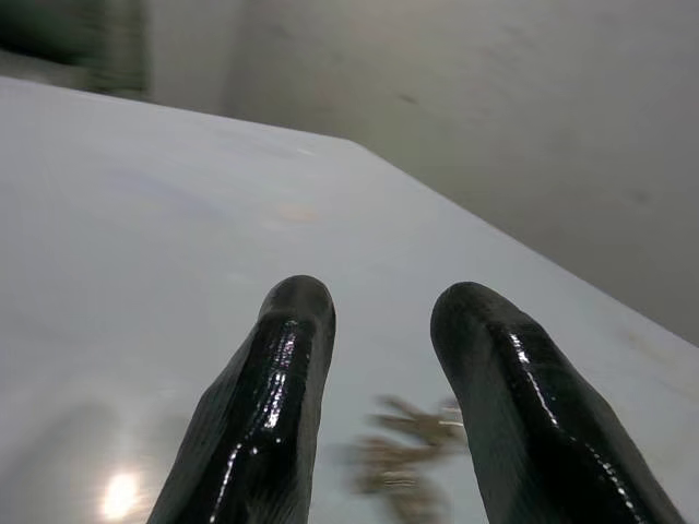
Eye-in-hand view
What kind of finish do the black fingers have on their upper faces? Glossy, with bright highlights
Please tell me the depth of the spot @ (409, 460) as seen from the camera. 20.7 cm
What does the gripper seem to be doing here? Reaching toward a small object on a table
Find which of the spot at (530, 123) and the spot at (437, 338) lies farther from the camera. the spot at (530, 123)
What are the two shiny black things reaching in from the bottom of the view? They are the gripper's two fingers.
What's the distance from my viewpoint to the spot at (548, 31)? 86.2 cm
